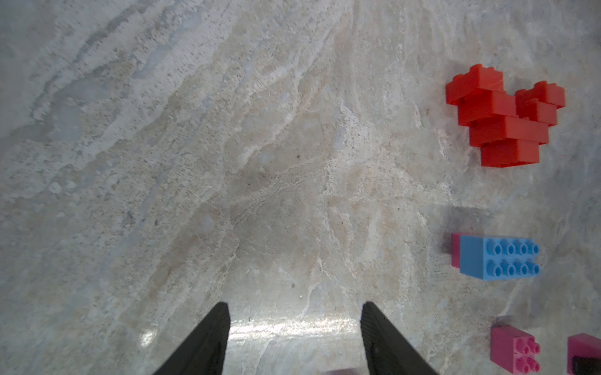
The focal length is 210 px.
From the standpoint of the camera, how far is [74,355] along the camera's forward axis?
12.3 centimetres

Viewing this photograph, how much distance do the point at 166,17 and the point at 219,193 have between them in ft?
0.39

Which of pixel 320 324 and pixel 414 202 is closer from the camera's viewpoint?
pixel 320 324

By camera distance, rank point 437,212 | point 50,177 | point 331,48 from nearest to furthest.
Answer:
point 50,177, point 331,48, point 437,212

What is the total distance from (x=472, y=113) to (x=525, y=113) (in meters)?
0.07

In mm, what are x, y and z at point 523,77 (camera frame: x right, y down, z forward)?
(273, -128, 252)

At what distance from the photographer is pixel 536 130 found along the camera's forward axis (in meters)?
0.20

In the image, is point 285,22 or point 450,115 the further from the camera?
point 450,115

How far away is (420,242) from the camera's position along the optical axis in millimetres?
198

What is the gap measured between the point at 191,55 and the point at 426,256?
253mm

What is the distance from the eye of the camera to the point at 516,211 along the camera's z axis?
23.9 cm

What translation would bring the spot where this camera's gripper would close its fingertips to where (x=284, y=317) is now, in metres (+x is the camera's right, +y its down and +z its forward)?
(-0.009, 0.039, 0.063)

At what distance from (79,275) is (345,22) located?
0.26m

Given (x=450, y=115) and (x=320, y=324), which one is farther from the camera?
(x=450, y=115)

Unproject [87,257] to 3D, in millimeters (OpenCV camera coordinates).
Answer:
(-126, 38, 127)

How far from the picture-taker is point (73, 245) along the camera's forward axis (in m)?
0.12

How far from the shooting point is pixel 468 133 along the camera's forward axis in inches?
8.76

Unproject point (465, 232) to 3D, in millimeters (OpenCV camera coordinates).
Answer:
(174, 40, 215)

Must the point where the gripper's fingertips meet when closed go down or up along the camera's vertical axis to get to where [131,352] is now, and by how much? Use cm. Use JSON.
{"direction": "down", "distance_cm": 4.4}

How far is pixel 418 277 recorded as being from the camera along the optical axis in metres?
0.20

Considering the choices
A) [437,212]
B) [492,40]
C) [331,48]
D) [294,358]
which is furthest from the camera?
[492,40]

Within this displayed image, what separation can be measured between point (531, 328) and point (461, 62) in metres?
0.29

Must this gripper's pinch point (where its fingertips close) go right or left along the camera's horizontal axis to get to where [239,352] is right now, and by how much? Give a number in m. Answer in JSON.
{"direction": "left", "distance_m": 0.040}

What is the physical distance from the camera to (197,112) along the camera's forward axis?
14.8 cm

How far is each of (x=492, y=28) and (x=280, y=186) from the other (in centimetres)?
30.2

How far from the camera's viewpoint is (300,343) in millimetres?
161

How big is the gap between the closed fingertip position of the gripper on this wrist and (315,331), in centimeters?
8.9
